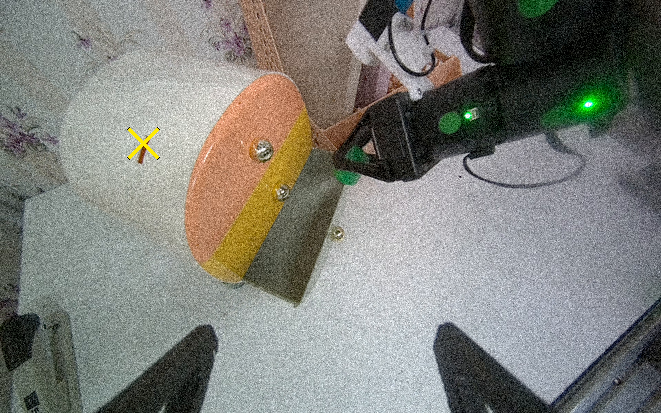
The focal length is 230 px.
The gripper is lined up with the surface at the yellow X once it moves 15.6 cm to the left and 4.2 cm up.
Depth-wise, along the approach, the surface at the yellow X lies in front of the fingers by 13.6 cm.
